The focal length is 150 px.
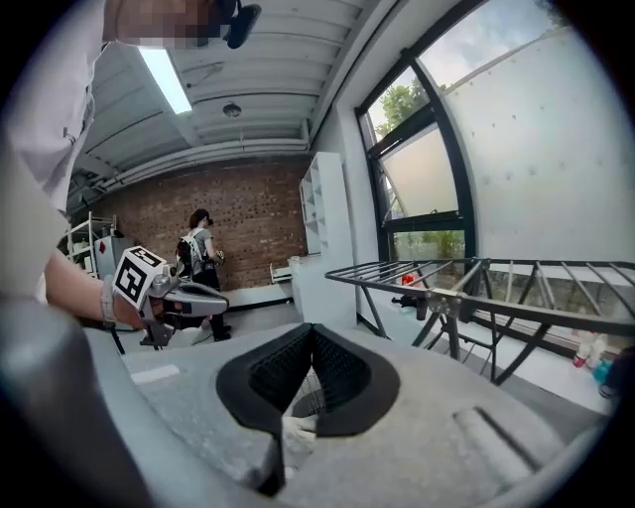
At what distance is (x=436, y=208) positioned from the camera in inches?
42.94

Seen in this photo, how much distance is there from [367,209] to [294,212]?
128.2 cm

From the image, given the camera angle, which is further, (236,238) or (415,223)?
(236,238)

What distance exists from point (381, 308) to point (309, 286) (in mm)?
705

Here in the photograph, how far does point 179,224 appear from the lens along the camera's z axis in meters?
1.87

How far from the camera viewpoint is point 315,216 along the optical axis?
1.89 metres

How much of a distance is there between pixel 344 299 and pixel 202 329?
1.90 metres

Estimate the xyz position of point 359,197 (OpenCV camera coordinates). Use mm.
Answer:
(468, -564, 1479)

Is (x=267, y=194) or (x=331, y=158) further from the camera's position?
(x=267, y=194)

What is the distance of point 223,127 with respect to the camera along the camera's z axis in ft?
5.20

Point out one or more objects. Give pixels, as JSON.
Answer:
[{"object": "person", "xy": [197, 263]}]

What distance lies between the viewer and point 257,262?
7.549 feet

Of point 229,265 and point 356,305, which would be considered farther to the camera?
point 229,265

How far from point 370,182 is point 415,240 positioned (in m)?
0.78

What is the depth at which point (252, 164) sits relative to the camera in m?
2.14

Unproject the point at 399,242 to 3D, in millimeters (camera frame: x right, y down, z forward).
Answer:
(915, -102, 1497)

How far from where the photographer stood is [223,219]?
2.10 meters

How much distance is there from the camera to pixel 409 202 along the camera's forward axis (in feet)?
4.46
